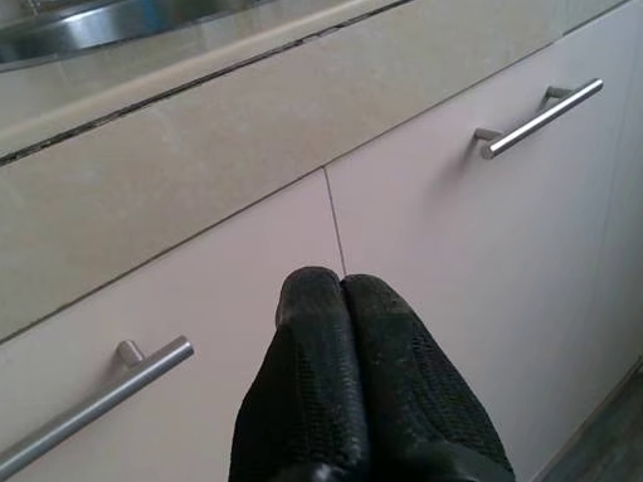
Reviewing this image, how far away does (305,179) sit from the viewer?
30.7cm

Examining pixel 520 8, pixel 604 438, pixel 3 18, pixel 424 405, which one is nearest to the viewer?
pixel 424 405

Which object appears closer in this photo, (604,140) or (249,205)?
(249,205)

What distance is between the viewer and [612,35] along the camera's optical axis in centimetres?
49.0

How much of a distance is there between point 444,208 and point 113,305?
0.27 meters

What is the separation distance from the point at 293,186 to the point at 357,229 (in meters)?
0.07

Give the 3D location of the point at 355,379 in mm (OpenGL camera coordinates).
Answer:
(4, -18, -66)

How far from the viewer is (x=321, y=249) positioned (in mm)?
344

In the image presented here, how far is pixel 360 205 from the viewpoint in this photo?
0.35m

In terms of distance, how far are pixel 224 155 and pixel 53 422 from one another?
6.04 inches

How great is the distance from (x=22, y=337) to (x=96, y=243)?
5.5 centimetres

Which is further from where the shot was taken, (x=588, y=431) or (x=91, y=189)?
(x=588, y=431)

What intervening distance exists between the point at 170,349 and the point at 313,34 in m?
0.18

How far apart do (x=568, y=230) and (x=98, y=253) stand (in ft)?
1.75

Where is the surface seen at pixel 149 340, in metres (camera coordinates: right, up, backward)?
(-0.095, -0.055, -0.277)

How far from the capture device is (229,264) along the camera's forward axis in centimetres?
29.5

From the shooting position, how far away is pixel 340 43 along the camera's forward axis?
0.919 feet

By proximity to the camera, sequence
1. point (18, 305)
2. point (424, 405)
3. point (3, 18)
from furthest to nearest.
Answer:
point (3, 18)
point (18, 305)
point (424, 405)

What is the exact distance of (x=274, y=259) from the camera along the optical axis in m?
0.32

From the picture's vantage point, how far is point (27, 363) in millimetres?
237

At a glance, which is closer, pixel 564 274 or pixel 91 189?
pixel 91 189

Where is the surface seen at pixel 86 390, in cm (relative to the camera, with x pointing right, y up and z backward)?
(-12.4, -7.9, -26.3)

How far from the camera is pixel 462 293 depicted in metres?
0.49
